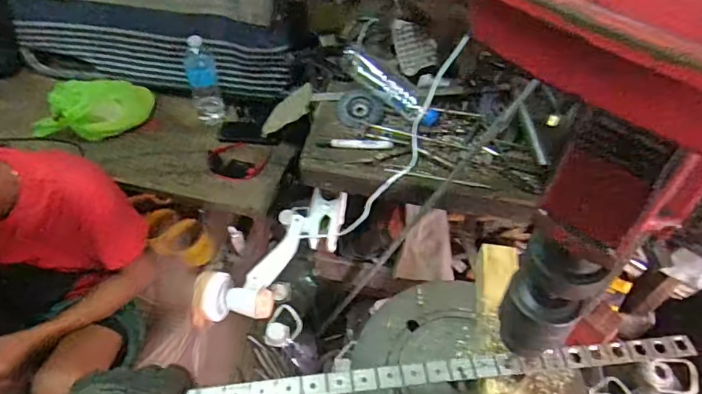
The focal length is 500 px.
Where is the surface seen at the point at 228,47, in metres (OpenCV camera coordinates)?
(-0.327, -0.398, 1.320)

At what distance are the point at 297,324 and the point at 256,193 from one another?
38.1 centimetres

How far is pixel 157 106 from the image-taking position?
4.396ft

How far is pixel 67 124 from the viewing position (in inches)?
49.47

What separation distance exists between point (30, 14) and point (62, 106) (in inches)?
12.87

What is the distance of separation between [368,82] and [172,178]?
0.716m

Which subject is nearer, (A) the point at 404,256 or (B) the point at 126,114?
(A) the point at 404,256

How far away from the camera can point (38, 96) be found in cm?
144.3

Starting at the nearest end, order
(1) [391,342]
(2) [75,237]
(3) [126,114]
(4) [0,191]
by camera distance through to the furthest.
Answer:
(1) [391,342]
(4) [0,191]
(2) [75,237]
(3) [126,114]

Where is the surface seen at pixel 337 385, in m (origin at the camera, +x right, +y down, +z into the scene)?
(-0.012, 0.165, 0.433)

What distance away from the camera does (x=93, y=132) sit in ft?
4.232

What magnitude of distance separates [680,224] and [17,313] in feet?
3.748

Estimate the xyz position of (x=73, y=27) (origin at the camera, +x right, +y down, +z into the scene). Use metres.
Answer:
(-0.792, -0.485, 1.416)

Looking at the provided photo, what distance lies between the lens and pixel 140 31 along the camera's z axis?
4.848 feet

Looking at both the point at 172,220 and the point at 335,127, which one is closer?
the point at 335,127

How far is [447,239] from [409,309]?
48.3 cm

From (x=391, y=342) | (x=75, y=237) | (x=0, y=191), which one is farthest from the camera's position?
(x=75, y=237)

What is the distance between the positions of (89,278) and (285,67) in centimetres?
72.7

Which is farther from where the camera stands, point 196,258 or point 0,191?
point 196,258

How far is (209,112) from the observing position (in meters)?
1.355

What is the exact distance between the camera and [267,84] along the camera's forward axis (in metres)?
1.381

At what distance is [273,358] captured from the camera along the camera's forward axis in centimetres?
120.0

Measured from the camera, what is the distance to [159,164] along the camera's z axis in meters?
1.391
